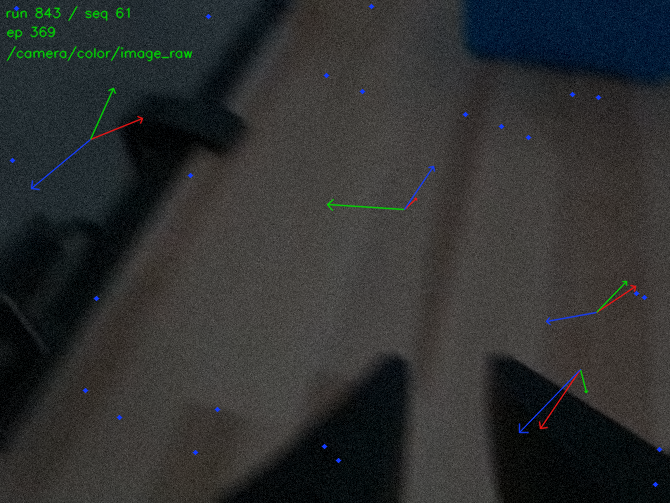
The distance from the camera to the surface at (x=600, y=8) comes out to 35.4 cm.
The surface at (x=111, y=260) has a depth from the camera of 29.0 cm.
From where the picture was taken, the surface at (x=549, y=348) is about 26.1 cm away.
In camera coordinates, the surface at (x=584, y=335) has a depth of 26.6 cm.
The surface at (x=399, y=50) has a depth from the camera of 40.4 cm.
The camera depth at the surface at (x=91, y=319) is 27.0 cm.
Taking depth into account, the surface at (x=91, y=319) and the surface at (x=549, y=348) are 19.0 cm apart.
